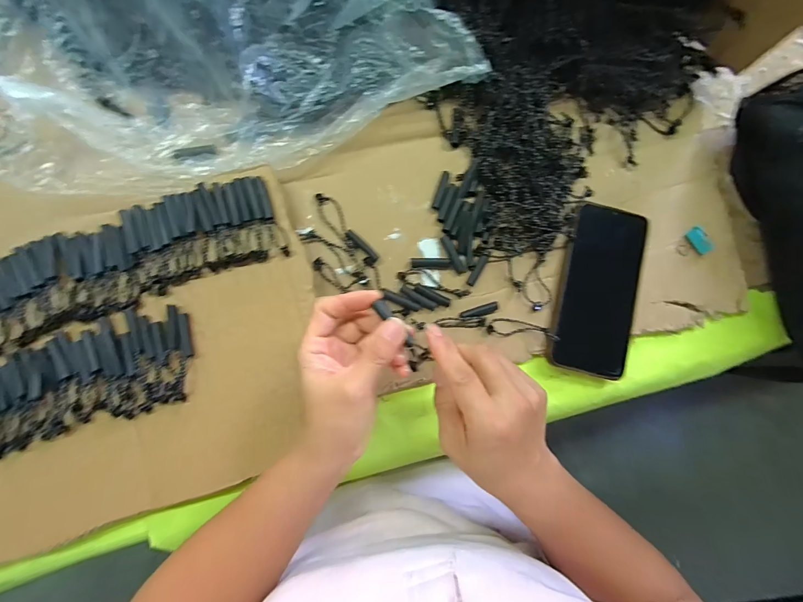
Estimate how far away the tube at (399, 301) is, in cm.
33.2
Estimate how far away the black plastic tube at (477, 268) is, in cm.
34.3
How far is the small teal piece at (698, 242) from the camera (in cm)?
36.1
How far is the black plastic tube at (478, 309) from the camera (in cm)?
34.1
